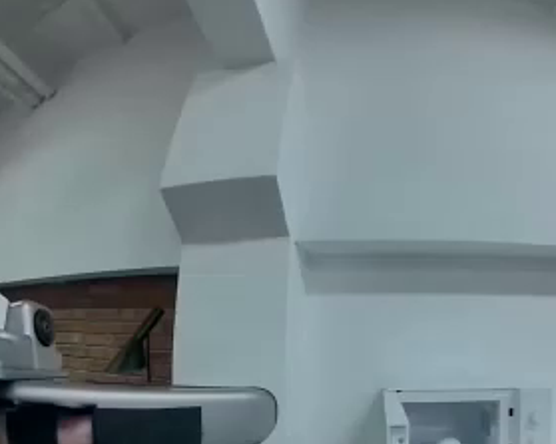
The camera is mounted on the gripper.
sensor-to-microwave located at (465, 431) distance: 679 millimetres
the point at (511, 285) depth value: 856 millimetres
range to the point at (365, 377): 907 millimetres
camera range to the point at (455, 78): 1141 millimetres
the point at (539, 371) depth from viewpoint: 687 millimetres
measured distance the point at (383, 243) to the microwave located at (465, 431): 708 millimetres
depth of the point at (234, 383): 875 millimetres
